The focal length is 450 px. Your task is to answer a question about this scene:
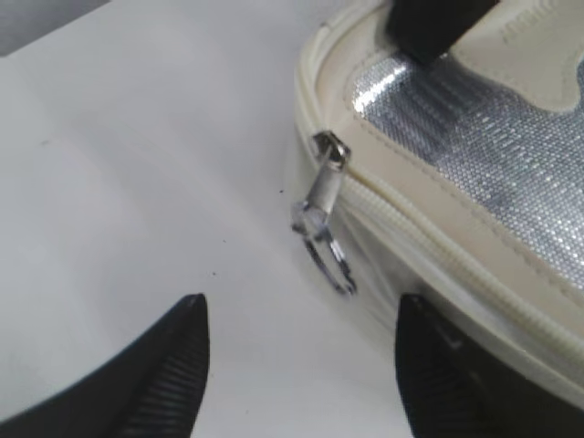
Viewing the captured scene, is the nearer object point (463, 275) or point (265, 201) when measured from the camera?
point (463, 275)

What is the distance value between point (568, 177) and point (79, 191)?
240mm

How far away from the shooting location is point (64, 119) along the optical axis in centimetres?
28.2

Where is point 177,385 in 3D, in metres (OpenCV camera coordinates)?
(-0.023, 0.037, 0.093)

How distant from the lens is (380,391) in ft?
0.697

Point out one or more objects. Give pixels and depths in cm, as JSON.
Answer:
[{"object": "slider", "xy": [330, 151], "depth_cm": 11.3}, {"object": "zipper", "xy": [429, 247], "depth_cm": 10.3}]

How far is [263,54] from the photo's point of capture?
1.002ft

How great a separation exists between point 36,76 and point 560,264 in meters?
0.316

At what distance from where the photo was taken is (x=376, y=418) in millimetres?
208

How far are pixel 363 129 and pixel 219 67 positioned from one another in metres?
0.206

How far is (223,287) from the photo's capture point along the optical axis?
234mm

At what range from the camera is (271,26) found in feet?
1.038

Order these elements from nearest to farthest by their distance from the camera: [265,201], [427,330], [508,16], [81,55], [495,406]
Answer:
[495,406], [427,330], [508,16], [265,201], [81,55]

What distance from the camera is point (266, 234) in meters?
0.248

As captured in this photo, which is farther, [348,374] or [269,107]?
[269,107]

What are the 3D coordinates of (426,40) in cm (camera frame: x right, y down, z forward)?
(3.8, -4.6, 12.7)

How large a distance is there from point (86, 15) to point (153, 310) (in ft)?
0.736

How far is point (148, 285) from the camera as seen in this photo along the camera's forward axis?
23.5 centimetres
